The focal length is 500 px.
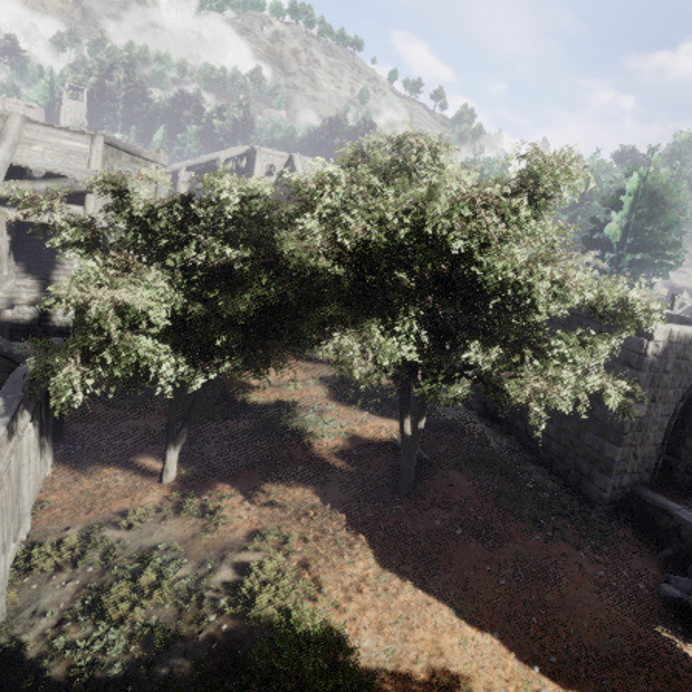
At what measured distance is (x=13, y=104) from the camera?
41976 mm

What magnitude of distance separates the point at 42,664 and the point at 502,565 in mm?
8242

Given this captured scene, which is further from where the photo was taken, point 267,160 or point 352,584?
point 267,160

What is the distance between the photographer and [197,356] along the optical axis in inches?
422

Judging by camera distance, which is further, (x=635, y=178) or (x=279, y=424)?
(x=635, y=178)

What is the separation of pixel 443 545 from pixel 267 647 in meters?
4.18

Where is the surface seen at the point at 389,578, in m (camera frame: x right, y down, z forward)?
(0.88, 4.36, 9.84)

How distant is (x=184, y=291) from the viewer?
1081 centimetres

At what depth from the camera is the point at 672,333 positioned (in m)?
12.2

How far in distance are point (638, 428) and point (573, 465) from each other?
6.89 feet

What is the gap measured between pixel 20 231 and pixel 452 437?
16937 millimetres

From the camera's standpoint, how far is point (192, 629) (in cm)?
913

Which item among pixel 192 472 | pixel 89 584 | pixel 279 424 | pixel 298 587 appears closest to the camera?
pixel 298 587

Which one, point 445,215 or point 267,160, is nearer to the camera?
point 445,215

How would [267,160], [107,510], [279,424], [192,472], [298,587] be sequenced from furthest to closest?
1. [267,160]
2. [279,424]
3. [192,472]
4. [107,510]
5. [298,587]

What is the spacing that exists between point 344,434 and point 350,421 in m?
1.13

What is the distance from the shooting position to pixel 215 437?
1565cm

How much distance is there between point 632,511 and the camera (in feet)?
44.2

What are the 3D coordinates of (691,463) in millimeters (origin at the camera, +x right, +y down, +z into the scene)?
(10503, 3532, 14538)

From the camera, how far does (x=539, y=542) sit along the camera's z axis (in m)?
11.3

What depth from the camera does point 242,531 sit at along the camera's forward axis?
443 inches

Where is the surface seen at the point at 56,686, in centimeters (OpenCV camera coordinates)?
(-439, 518, 860)

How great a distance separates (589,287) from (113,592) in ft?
33.8
